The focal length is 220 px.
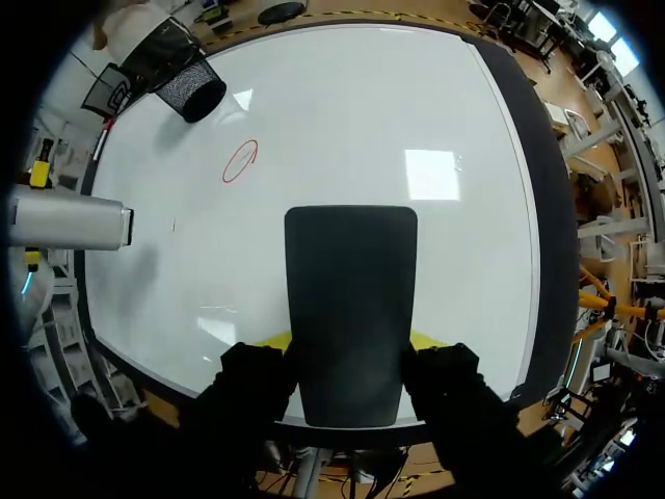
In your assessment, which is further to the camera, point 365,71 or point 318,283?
point 365,71

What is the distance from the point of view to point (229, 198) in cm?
21.2

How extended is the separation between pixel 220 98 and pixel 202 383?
1.298 ft

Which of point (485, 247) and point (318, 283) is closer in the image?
point (318, 283)

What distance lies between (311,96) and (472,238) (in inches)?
9.55

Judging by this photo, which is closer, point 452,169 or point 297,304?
point 297,304

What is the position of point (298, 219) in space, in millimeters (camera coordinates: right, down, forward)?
(-18, -11, 82)

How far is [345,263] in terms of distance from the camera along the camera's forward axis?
0.274 feet

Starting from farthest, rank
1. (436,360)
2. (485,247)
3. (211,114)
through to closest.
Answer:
(211,114) > (485,247) > (436,360)

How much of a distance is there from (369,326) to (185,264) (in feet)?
0.784

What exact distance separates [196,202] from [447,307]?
0.302 metres

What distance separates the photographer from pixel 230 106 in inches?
8.67

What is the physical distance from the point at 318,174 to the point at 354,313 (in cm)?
16.1

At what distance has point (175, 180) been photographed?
21.9 centimetres

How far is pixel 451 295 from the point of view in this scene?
7.66 inches

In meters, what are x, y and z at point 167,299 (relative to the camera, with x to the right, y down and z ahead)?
(-0.234, 0.066, 0.212)

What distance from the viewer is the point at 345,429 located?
19.4 cm

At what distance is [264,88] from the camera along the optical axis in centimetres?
21.8

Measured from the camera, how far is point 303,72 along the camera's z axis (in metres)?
0.217

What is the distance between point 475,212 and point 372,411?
7.95 inches

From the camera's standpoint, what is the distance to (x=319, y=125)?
210 mm

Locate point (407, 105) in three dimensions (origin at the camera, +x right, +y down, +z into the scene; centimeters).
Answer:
(7.2, -16.7, 20.6)

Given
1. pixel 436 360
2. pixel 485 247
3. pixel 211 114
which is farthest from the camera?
pixel 211 114
